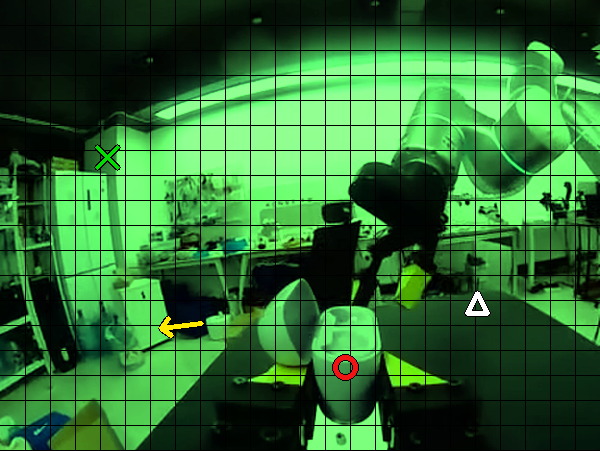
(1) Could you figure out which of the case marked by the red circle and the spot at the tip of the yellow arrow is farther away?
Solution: The spot at the tip of the yellow arrow
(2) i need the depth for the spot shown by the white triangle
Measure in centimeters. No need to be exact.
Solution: Approx. 60cm
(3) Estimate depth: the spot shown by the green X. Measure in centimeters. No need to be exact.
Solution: Approx. 312cm
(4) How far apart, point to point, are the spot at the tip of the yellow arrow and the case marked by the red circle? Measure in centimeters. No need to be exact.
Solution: Approx. 295cm
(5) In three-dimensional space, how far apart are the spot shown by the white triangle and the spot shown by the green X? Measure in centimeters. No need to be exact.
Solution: Approx. 401cm
